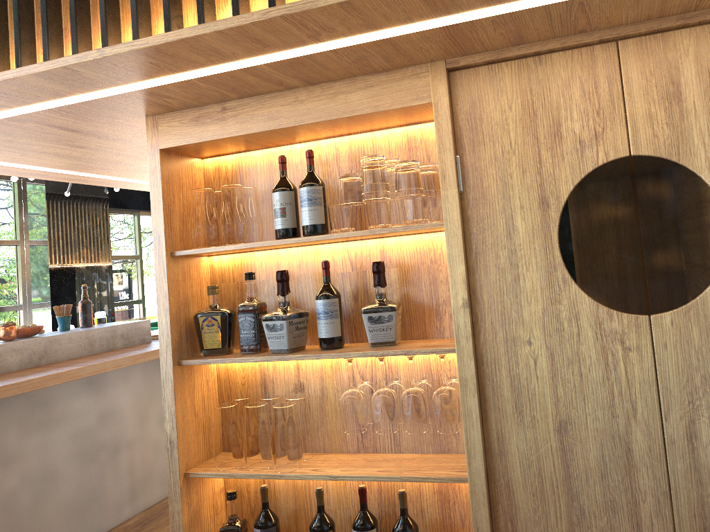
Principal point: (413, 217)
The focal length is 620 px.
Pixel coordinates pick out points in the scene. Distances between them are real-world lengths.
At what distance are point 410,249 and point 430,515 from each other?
0.89 m

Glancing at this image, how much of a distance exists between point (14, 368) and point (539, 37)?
123 inches

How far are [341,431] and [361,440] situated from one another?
0.26 feet

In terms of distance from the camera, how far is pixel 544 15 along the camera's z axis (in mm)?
1585

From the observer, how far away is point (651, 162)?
1709 mm

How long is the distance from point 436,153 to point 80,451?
2.90 metres

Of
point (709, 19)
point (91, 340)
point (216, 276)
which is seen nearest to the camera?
point (709, 19)

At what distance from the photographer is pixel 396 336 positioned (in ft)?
6.60

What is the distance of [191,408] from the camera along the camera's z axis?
86.0 inches

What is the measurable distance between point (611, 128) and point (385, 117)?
0.71 m

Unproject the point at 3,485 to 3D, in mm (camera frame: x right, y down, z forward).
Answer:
(-2051, 1347, 3078)

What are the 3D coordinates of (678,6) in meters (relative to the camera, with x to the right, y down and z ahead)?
(0.69, -0.55, 1.61)

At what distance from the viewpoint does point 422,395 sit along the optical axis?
1.91 meters

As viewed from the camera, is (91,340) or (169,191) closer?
(169,191)

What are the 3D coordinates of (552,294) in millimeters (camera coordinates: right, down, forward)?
(399, 223, 1763)

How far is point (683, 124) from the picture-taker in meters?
1.68

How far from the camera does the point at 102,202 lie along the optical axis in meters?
8.65

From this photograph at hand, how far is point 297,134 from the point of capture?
2.14 metres

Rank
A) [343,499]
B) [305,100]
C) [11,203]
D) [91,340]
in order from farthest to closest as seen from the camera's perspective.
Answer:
[11,203], [91,340], [343,499], [305,100]

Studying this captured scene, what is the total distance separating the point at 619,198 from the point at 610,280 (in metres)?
0.23

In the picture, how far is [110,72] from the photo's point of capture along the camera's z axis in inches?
67.2

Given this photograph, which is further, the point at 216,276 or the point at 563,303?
the point at 216,276

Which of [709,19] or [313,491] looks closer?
[709,19]
